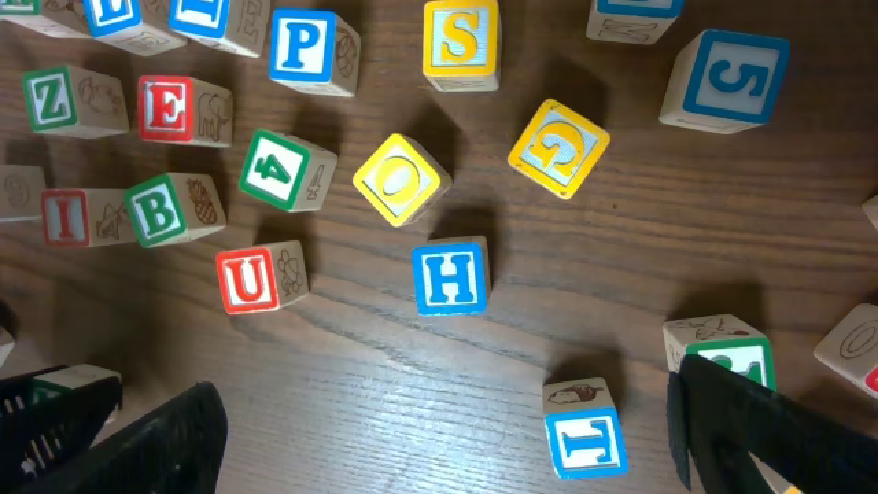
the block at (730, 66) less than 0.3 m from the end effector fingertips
yes
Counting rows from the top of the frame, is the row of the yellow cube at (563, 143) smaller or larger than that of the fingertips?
smaller
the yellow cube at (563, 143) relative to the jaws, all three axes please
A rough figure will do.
right 0.05 m / up 0.03 m / forward 0.10 m
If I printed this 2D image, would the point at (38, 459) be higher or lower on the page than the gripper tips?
lower
